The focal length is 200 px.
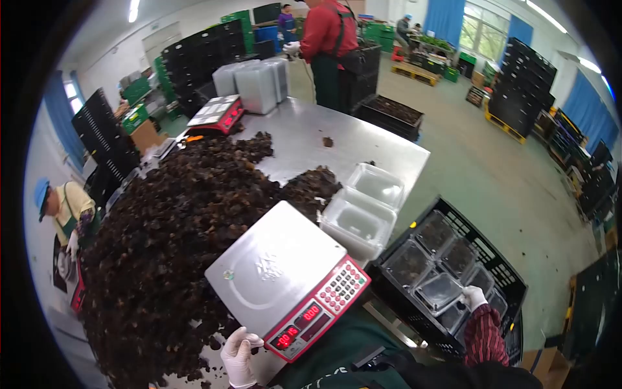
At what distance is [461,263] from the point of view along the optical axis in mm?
594

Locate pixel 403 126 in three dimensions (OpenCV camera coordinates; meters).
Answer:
(0.691, -0.723, 1.650)

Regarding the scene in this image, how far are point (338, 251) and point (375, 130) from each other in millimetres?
677

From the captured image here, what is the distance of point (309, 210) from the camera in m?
0.61

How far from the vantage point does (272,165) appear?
75.3 cm

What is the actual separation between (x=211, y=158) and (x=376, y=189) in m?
0.62

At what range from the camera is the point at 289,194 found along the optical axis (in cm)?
60.8

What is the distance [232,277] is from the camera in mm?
409

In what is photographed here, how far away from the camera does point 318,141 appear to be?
82.3cm

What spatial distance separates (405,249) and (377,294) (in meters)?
0.22

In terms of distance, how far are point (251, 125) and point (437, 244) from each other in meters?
1.02

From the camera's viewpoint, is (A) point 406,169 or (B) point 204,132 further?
(B) point 204,132

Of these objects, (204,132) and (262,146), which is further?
(204,132)

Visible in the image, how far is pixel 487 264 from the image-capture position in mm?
610

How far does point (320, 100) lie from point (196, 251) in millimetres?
1283

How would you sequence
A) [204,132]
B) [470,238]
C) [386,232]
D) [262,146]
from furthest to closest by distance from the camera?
[204,132], [262,146], [470,238], [386,232]

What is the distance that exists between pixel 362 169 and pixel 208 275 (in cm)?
54.8

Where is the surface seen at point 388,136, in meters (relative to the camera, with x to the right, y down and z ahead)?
(0.279, -0.319, 0.868)

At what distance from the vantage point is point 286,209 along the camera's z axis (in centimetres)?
50.6

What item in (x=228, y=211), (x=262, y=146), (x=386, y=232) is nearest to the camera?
(x=386, y=232)

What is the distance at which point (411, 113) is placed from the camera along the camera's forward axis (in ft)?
5.65

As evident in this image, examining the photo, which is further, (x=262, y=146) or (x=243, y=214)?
(x=262, y=146)

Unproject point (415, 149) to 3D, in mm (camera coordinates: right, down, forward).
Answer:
(393, -251, 817)
